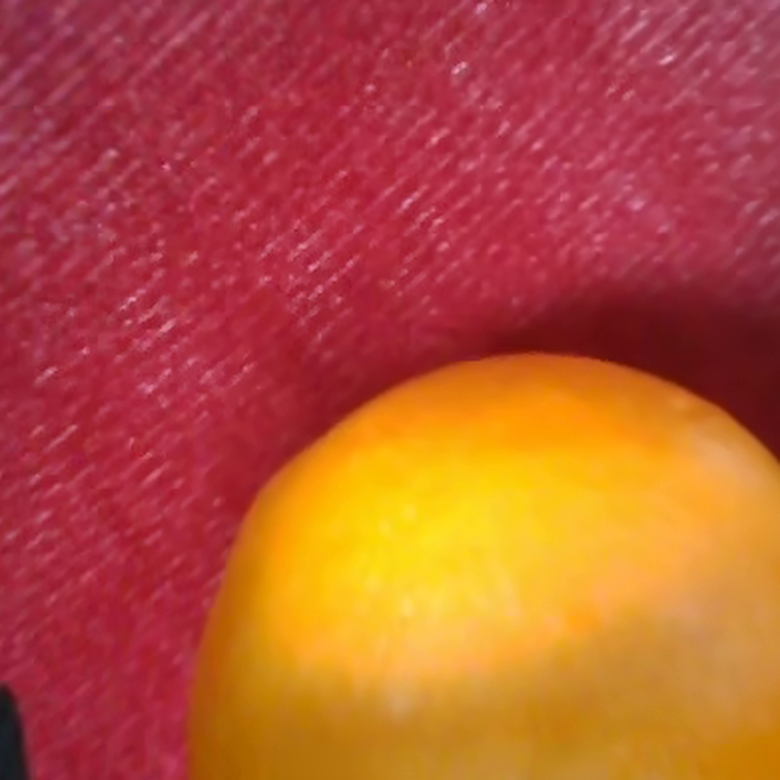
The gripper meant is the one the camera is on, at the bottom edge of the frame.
What left-right and up-down translation of the end effector aligns it with the orange located at [535, 667], leaving depth alone? (Unit: cm) Tell me briefly. Just 0.0 cm to the right and 1.7 cm up.
